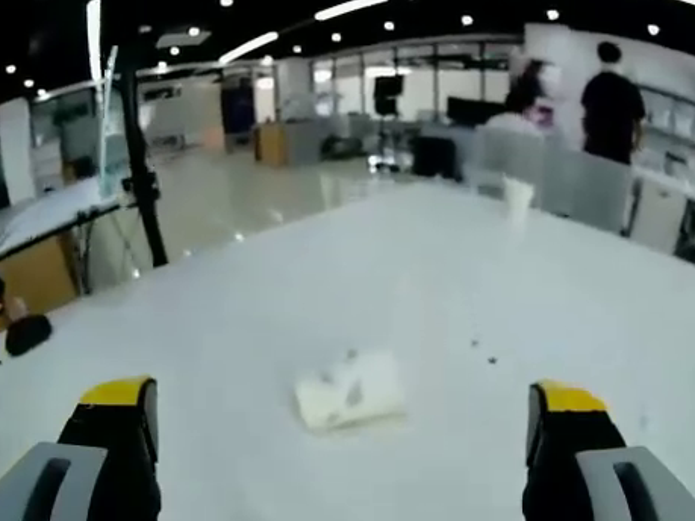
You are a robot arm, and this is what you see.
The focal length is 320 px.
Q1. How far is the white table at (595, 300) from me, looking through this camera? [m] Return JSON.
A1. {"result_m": 0.39}

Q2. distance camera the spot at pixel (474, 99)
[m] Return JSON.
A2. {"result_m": 4.29}

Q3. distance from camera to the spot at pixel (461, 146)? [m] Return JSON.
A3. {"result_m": 3.84}

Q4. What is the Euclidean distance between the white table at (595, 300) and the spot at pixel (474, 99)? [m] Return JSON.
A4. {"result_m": 4.94}

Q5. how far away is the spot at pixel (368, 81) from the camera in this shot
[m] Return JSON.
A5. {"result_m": 5.08}

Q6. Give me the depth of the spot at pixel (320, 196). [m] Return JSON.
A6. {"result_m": 3.76}

